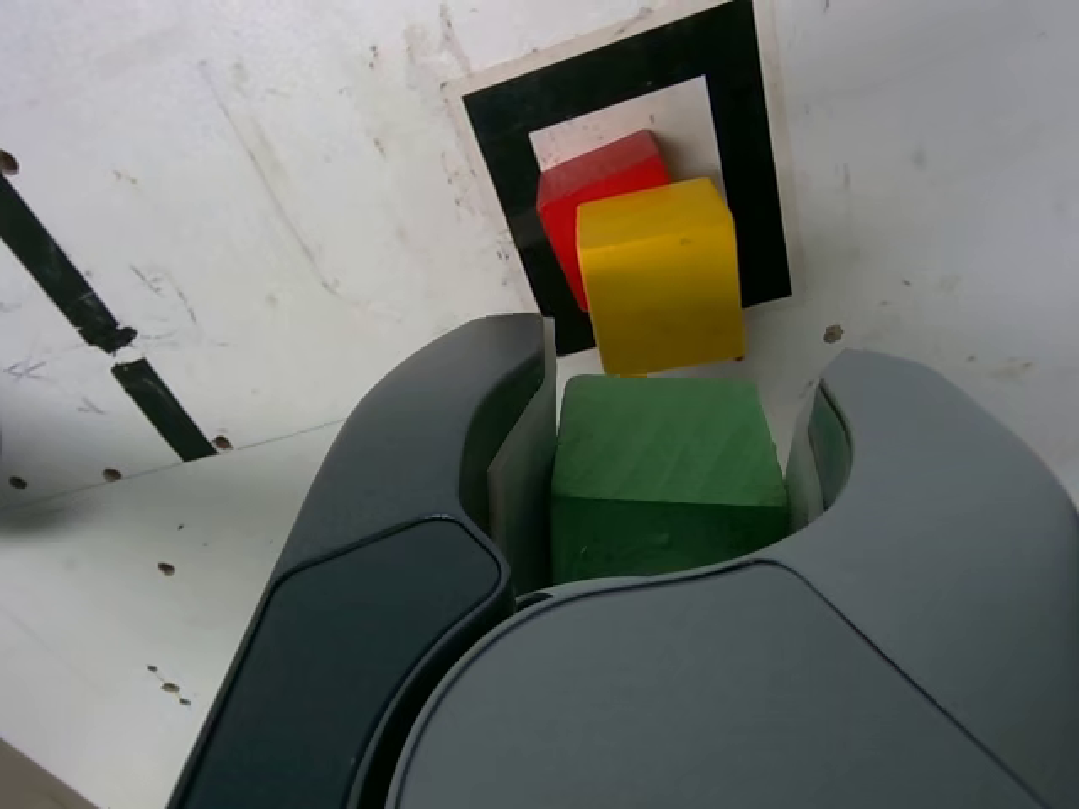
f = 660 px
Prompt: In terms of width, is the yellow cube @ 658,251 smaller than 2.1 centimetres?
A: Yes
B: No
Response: B

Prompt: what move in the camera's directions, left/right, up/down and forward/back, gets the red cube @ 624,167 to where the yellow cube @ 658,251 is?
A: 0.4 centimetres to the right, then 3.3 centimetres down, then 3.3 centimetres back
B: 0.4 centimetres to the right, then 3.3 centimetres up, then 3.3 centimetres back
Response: A

